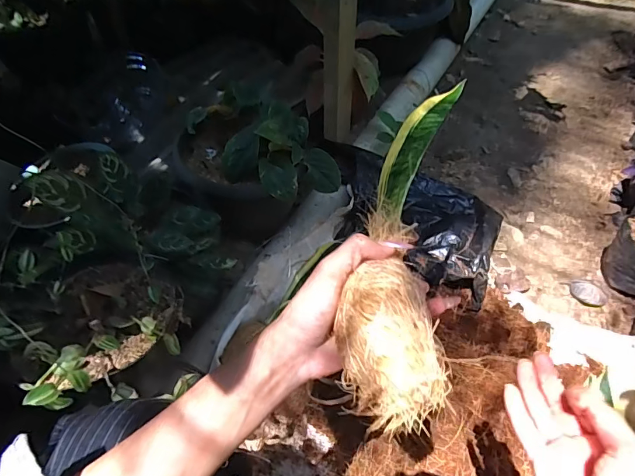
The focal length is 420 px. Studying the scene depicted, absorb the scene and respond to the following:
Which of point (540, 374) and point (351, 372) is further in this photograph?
point (540, 374)

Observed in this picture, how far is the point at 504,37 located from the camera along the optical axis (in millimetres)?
1549

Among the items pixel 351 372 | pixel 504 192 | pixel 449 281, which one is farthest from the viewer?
pixel 504 192

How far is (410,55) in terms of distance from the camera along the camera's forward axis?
3.994 ft

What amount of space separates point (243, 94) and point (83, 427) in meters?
0.573

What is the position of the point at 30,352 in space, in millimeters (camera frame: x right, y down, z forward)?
(-269, 107, 393)

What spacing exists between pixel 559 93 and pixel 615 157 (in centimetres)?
29.1

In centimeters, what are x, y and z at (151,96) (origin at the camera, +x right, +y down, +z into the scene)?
(-39.2, -33.4, 99.2)

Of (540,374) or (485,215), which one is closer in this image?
(540,374)

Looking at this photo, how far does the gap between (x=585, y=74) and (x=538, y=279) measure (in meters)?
0.903

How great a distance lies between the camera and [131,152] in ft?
3.143

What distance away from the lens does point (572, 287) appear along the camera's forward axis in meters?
0.855

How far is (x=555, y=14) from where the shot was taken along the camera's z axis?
1.693 meters

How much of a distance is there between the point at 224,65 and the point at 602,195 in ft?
3.423

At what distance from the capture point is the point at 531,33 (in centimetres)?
158.8

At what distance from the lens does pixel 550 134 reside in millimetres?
1201

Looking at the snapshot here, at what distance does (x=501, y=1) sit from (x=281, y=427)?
187.3cm

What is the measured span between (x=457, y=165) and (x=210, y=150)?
2.148 feet

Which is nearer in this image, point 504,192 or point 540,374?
point 540,374

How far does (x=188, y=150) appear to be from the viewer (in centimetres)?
76.0

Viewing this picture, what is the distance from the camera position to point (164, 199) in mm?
634

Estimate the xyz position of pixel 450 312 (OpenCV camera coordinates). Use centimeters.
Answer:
(24.9, 14.0, 78.6)

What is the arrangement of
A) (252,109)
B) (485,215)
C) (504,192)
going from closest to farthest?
(252,109), (485,215), (504,192)
